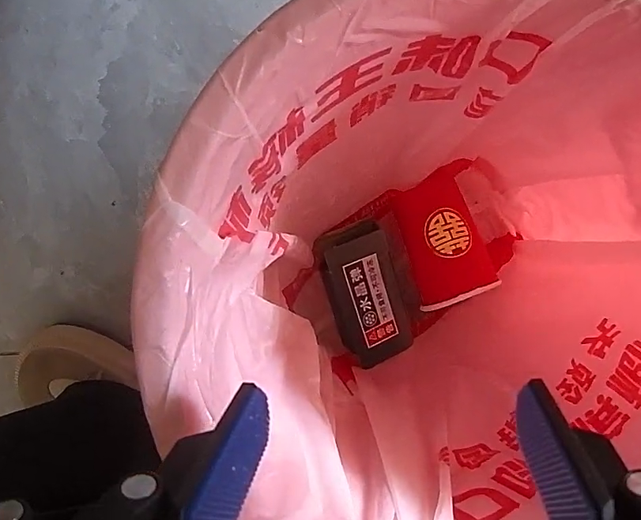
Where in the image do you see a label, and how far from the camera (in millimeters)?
[369, 301], 366 millimeters

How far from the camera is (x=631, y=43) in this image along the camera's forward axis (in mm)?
143

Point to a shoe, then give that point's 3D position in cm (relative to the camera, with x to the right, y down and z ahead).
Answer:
(73, 357), at (-20.5, 7.6, 35.7)

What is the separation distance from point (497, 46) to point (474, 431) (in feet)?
0.75

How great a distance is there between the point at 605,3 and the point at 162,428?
0.20 metres

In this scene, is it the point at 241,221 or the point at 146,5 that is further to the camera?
the point at 146,5

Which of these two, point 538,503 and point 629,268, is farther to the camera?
point 629,268

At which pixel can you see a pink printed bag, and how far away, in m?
(634, 207), 0.226 m

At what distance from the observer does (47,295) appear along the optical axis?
1.320ft

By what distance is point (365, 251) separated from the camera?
357mm

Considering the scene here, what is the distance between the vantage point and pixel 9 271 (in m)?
0.40

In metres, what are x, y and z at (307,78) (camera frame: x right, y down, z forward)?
(-0.006, -0.058, 0.149)

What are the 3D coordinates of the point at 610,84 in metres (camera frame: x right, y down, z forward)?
(0.122, -0.078, 0.173)

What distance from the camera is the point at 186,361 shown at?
13.7 cm

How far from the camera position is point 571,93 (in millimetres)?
195

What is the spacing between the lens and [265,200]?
0.682ft

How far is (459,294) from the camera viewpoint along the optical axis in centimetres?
34.6

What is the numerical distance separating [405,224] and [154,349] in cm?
26.0

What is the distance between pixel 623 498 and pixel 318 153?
202mm

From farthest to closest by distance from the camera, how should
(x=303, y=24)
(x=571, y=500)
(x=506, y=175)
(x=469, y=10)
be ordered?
1. (x=506, y=175)
2. (x=469, y=10)
3. (x=303, y=24)
4. (x=571, y=500)

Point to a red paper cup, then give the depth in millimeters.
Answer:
(448, 246), 348 millimeters
